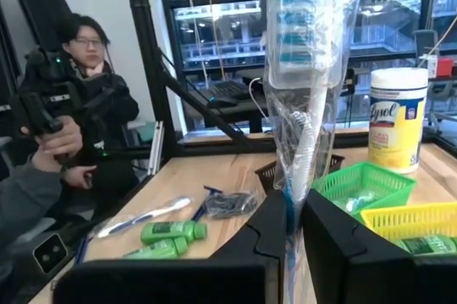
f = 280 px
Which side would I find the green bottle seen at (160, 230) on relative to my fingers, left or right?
For the green bottle seen at (160, 230), it's left.
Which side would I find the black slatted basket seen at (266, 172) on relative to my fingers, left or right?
For the black slatted basket seen at (266, 172), it's left.
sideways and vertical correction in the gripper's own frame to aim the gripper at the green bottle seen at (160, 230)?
In gripper coordinates, pointing the fingers straight at the green bottle seen at (160, 230) calls for a shift of 18.4 centimetres left and 21.1 centimetres down.
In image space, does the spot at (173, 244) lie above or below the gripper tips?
In the shot, the spot at (173, 244) is below the gripper tips.
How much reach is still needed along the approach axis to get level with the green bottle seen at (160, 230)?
Approximately 26.2 centimetres.
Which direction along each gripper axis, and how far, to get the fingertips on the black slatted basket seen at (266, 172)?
In the gripper's own frame, the offset from the fingertips to the black slatted basket seen at (266, 172) is 2.0 centimetres left, 17.7 centimetres down and 40.9 centimetres forward.
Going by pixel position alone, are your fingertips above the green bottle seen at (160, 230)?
Yes.
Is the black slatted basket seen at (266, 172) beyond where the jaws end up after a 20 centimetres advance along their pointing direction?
Yes.
